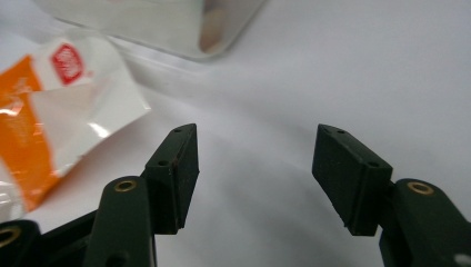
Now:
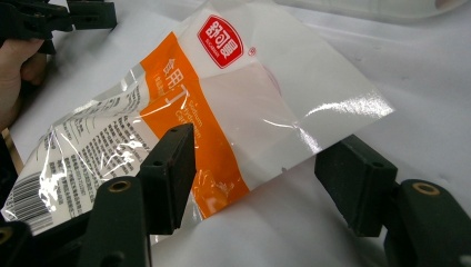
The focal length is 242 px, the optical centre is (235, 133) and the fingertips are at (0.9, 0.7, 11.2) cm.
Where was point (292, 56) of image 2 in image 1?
[109, 77]
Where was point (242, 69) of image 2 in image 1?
[77, 87]
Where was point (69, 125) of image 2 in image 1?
out of view
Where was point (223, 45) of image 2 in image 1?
[69, 67]
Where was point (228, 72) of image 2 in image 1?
[63, 89]
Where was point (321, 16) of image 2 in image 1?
[151, 52]
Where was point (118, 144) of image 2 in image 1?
out of view
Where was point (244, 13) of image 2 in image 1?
[86, 44]
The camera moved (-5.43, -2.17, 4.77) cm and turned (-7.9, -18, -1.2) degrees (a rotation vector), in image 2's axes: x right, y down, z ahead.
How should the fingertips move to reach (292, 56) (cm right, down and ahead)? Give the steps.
In image 1: (109, 77)
Lens distortion: small
Corrected for the turn = (109, 77) rotated by (7.9, 18, 1.2) degrees = (193, 46)
Disparity in x = 193 − 292 = -99 px
Pixels from centre = 193 − 235 = -42 px
Depth = (focal length × move right − pixels from centre × move ahead) ÷ disparity = (242 × (-5.43) − (-42) × 4.77) ÷ (-99) = (-1314.06 − (-200.34)) ÷ (-99) = -1113.72 ÷ (-99) = 11.2 cm
Right of the camera = (x − centre x) × depth ÷ focal length = (292 − 235) × 11.2 ÷ 242 = 2.6 cm
Down from the camera = (y − centre y) × depth ÷ focal length = (56 − 133) × 11.2 ÷ 242 = -3.6 cm
Offset = (right, down, depth) − fingertips = (2.6, -3.6, 11.2) − (0.9, 0.7, 11.2) = (1.7, -4.3, 0.0) cm
Between the fingers? no
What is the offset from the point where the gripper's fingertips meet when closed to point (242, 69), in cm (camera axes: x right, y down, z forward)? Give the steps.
In image 1: (77, 87)
Lens distortion: small
Corrected for the turn = (77, 87) rotated by (7.9, 18, 1.2) degrees = (167, 58)
Disparity in x = 167 − 242 = -75 px
Pixels from centre = 167 − 235 = -68 px
Depth = (focal length × move right − pixels from centre × move ahead) ÷ disparity = (242 × (-5.43) − (-68) × 4.77) ÷ (-75) = (-1314.06 − (-324.36)) ÷ (-75) = -989.7 ÷ (-75) = 13.2 cm
Right of the camera = (x − centre x) × depth ÷ focal length = (242 − 235) × 13.2 ÷ 242 = 0.4 cm
Down from the camera = (y − centre y) × depth ÷ focal length = (69 − 133) × 13.2 ÷ 242 = -3.5 cm
Offset = (right, down, depth) − fingertips = (0.4, -3.5, 13.2) − (0.9, 0.7, 11.2) = (-0.5, -4.2, 2.0) cm
Between the fingers? no
